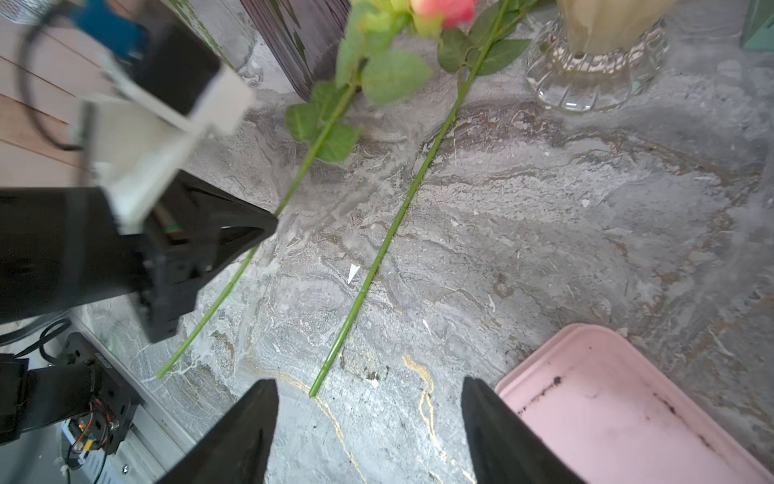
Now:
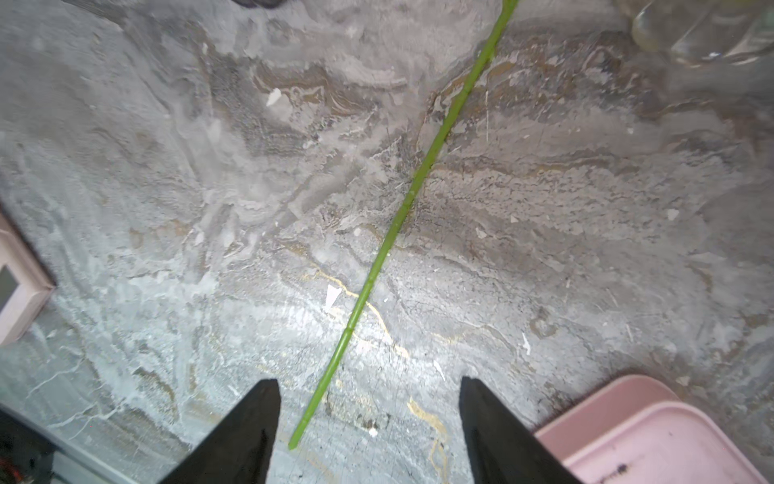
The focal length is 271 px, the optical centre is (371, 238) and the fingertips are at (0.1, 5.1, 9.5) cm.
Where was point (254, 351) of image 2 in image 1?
[295, 315]
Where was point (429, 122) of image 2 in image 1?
[420, 158]
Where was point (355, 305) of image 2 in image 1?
[367, 277]
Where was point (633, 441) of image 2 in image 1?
[563, 356]
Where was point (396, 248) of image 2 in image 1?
[397, 236]
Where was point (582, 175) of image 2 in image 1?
[519, 181]
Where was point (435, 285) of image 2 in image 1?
[423, 260]
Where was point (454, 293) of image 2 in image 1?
[437, 265]
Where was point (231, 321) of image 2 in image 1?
[283, 292]
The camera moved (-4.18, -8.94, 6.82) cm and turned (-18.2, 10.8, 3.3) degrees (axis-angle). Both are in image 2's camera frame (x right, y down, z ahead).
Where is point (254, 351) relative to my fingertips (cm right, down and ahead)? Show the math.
Same point in image 1: (295, 315)
Lens distortion: small
With the camera's turn undone = (295, 315) rotated by (18.2, -10.8, -3.3) degrees = (243, 235)
Disparity in y = 235 − 351 = -116 px
Pixels from centre = 235 − 238 = -3 px
Depth = (focal length × move down − pixels from centre × move ahead) / disparity = (271 × (-8.94) − (-3) × 6.82) / (-116) = (-2422.74 − (-20.46)) / (-116) = -2402.28 / (-116) = 20.7 cm
Right of the camera ≈ -9.0 cm
Down from the camera ≈ 8.1 cm
Offset = (right, down, depth) − fingertips = (-9.0, 8.1, 20.7) − (0.1, 5.1, 9.5) = (-9.1, 3.0, 11.2) cm
Between the fingers? no
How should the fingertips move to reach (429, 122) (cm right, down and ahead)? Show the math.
Same point in image 1: (420, 158)
Lens distortion: small
With the camera's turn undone = (420, 158) rotated by (18.2, -10.8, -3.3) degrees = (364, 51)
Disparity in y = 51 − 122 = -71 px
Pixels from centre = 51 − 238 = -187 px
Depth = (focal length × move down − pixels from centre × move ahead) / disparity = (271 × (-8.94) − (-187) × 6.82) / (-71) = (-2422.74 − (-1275.34)) / (-71) = -1147.4 / (-71) = 16.2 cm
Right of the camera ≈ 3.4 cm
Down from the camera ≈ -6.5 cm
Offset = (right, down, depth) − fingertips = (3.4, -6.5, 16.2) − (0.1, 5.1, 9.5) = (3.3, -11.6, 6.7) cm
Between the fingers? no
